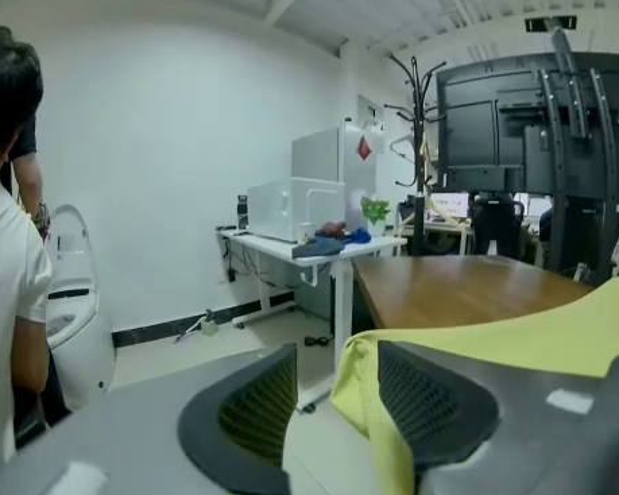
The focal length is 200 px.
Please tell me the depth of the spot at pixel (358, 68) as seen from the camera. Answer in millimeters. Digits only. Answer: 1743
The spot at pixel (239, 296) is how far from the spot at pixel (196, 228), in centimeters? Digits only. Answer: 61.6
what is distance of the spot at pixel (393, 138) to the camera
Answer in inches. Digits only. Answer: 87.3
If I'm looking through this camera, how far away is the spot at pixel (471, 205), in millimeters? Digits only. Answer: 1584
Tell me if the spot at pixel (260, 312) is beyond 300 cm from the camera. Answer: no
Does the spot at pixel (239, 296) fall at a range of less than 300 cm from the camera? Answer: yes
